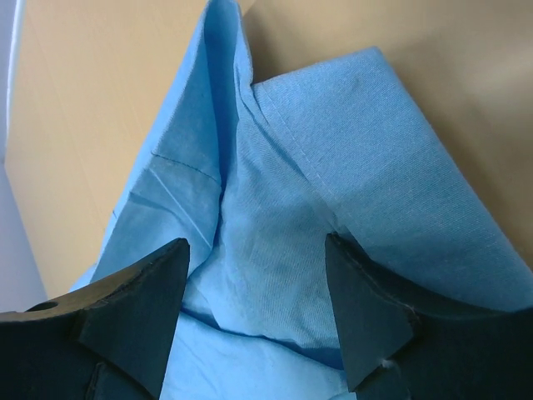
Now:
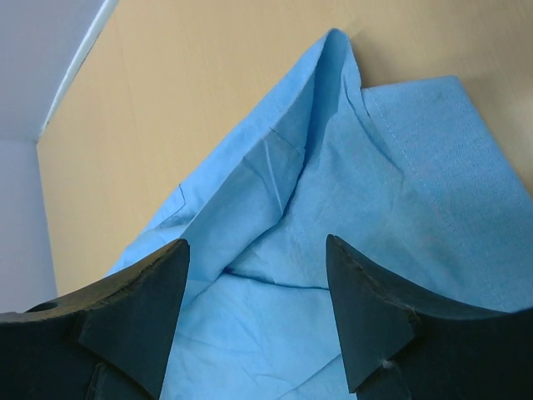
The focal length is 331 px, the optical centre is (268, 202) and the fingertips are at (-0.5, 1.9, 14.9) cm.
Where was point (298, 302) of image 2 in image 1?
[245, 352]
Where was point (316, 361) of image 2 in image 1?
out of view
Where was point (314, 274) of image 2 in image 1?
[254, 322]
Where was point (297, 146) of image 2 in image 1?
[202, 166]
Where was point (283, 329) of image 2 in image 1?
[236, 382]
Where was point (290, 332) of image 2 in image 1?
[244, 387]
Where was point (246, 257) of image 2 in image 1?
[191, 293]
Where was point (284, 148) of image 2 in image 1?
[182, 174]
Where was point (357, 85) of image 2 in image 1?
[247, 80]
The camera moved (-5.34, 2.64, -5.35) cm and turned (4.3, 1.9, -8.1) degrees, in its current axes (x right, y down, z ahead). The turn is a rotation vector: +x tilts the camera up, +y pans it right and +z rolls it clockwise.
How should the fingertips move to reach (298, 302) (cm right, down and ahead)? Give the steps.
In image 1: (245, 352)
Lens distortion: small
Without the rotation = (245, 352) rotated by (-4.3, -1.9, 8.1) degrees = (209, 378)
Shift in x = 209 − 298 = -89 px
Pixels from centre = 209 − 268 = -59 px
Depth = (focal length × move right − pixels from centre × move ahead) / shift = (331 × (-5.34) − (-59) × (-5.35)) / (-89) = (-1767.54 − 315.65) / (-89) = -2083.19 / (-89) = 23.4 cm
Right of the camera = (x − centre x) × depth / focal length = (298 − 268) × 23.4 / 331 = 2.1 cm
Down from the camera = (y − centre y) × depth / focal length = (302 − 202) × 23.4 / 331 = 7.1 cm
From the fingertips = (right, down, depth) − fingertips = (2.1, 7.1, 23.4) − (-0.5, 1.9, 14.9) = (2.6, 5.2, 8.5) cm
Would closing now pinch that exact spot? no
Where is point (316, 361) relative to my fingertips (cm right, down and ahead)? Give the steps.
In image 1: out of view, so can't triangulate
Depth by eye ≈ 22.4 cm
Right of the camera = (x − centre x) × depth / focal length = (316 − 268) × 22.4 / 331 = 3.2 cm
Down from the camera = (y − centre y) × depth / focal length = (361 − 202) × 22.4 / 331 = 10.8 cm
From the fingertips = (right, down, depth) − fingertips = (3.2, 10.8, 22.4) − (-0.5, 1.9, 14.9) = (3.7, 8.9, 7.5) cm
Would closing now pinch that exact spot? no
